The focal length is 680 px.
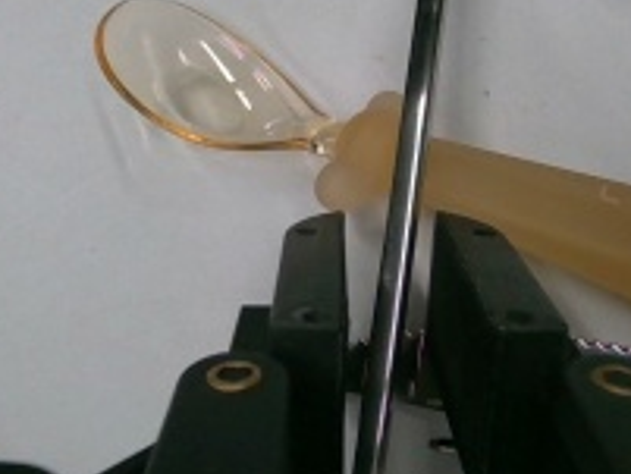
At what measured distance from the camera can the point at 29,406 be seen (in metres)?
0.12

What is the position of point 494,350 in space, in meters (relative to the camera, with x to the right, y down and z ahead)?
(0.018, 0.011, 0.068)

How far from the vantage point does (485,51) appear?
13.1cm

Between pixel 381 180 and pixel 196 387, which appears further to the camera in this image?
pixel 381 180

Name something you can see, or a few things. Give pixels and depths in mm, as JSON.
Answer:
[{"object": "metal chopstick", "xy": [409, 155], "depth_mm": 111}, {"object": "amber spoon", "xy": [535, 218], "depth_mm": 103}]

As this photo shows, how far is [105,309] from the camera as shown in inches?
4.93

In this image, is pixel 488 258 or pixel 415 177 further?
pixel 415 177

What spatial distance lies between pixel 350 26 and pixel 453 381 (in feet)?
0.27

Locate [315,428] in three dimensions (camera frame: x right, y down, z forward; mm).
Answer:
(0, 21, 74)

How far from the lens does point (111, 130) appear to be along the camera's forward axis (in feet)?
0.46

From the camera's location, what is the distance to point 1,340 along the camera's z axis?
0.414ft

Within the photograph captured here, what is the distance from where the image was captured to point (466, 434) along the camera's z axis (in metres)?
0.08

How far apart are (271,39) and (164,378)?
7.1cm

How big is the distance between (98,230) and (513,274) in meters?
0.08

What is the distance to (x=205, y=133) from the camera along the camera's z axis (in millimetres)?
134

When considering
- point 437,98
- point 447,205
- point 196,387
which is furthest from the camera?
point 437,98

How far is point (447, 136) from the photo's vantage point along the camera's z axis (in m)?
0.13
